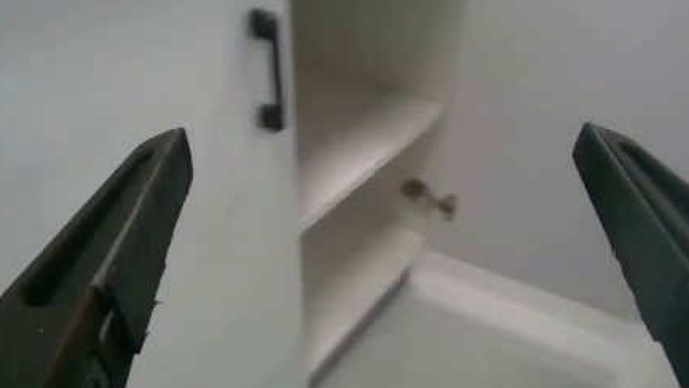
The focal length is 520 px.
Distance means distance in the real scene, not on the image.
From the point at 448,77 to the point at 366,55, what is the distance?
0.143 m

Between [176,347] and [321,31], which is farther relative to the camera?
[321,31]

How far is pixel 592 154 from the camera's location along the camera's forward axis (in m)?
0.117

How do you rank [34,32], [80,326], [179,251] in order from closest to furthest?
[80,326] → [34,32] → [179,251]

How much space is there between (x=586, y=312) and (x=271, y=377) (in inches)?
23.58

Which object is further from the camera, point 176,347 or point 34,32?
point 176,347

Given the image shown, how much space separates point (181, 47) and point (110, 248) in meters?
0.274

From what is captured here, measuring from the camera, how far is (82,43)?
10.92 inches

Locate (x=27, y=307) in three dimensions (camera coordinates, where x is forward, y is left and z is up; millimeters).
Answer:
(77, 47, -17)

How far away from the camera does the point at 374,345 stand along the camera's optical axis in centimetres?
93.9

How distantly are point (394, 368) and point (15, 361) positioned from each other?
2.938 ft

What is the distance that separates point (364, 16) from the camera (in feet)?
2.620

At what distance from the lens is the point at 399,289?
103.9 centimetres

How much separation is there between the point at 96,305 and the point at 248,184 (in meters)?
0.371

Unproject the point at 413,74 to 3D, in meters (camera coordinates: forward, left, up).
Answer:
(0.808, -0.108, 0.189)

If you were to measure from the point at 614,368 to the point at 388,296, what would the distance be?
0.420m

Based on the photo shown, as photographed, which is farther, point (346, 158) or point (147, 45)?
point (346, 158)

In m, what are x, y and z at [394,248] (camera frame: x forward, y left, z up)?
(0.964, -0.091, -0.099)

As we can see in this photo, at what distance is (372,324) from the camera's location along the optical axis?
0.974m

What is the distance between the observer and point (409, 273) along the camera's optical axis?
1.068 meters

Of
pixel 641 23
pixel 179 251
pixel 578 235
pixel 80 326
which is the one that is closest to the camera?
pixel 80 326

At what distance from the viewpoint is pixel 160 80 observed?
0.330 meters

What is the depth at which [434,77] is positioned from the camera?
2.599ft
